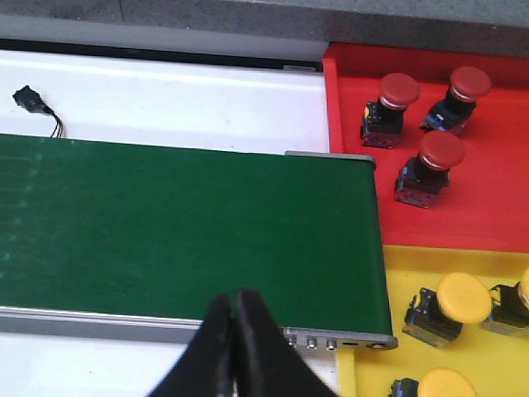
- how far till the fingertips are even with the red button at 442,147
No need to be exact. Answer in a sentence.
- The approach depth from the fingertips to the red button at 442,147 is about 28 cm.
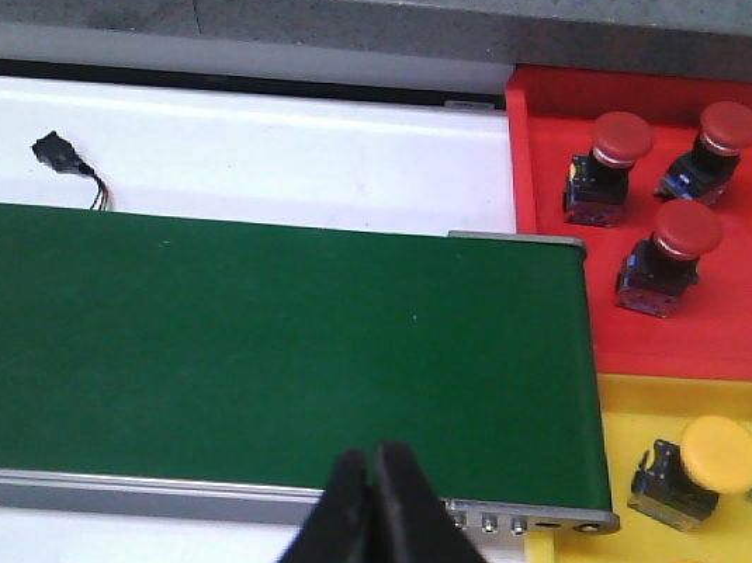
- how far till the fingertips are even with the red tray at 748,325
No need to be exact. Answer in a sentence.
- The approach depth from the fingertips to the red tray at 748,325 is about 31 cm.
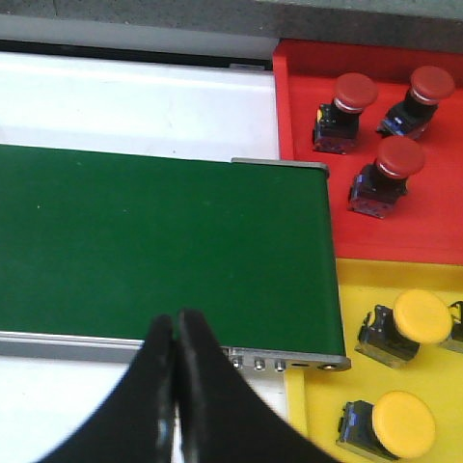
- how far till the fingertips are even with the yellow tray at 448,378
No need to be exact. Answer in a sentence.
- The approach depth from the fingertips to the yellow tray at 448,378 is about 20 cm.
